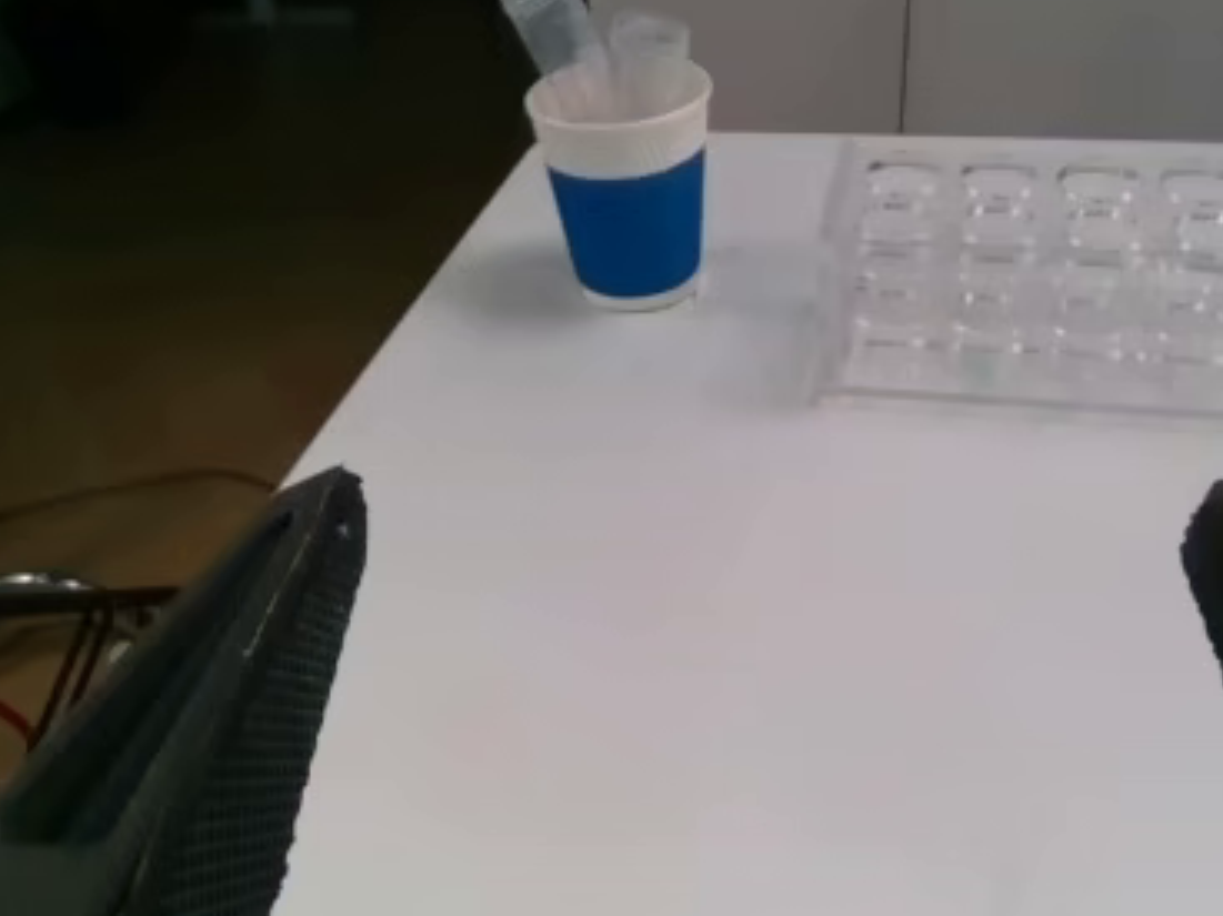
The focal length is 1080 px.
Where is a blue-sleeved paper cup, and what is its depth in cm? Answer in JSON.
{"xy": [621, 164], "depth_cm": 43.8}
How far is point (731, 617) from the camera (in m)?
0.36
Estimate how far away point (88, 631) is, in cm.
113.9
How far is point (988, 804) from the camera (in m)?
0.30
